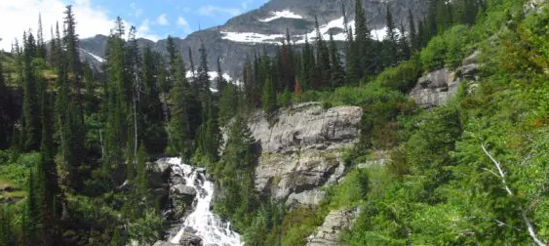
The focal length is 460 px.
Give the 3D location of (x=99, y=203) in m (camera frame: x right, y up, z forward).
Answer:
(-19.71, -9.09, 51.59)

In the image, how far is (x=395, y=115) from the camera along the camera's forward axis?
4812 centimetres

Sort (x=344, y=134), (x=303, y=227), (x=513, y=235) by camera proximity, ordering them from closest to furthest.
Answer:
(x=513, y=235) < (x=303, y=227) < (x=344, y=134)

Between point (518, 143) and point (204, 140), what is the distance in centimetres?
4965

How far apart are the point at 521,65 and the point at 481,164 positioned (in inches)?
348

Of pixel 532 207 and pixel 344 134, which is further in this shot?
pixel 344 134

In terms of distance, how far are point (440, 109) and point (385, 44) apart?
4579cm

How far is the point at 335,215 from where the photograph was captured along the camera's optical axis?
3619 centimetres

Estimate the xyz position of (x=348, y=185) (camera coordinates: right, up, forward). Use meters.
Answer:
(6.87, -5.83, 42.14)

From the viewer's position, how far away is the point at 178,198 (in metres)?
54.4

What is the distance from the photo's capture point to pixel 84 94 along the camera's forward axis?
3031 inches

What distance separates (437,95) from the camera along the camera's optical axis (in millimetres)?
49586

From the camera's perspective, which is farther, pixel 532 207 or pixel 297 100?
pixel 297 100

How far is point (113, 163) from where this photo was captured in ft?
192

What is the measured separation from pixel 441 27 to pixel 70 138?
57606 mm

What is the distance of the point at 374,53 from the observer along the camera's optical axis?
72764 millimetres

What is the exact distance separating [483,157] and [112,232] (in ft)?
140

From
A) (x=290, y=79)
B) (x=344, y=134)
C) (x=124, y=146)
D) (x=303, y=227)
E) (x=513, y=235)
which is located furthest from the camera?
(x=290, y=79)

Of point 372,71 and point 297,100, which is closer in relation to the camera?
point 297,100

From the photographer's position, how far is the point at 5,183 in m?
49.7

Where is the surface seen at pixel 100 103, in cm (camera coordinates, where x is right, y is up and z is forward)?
(-2830, 309, 7479)

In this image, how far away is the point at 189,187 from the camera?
5543 cm

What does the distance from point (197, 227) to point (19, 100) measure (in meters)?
40.9
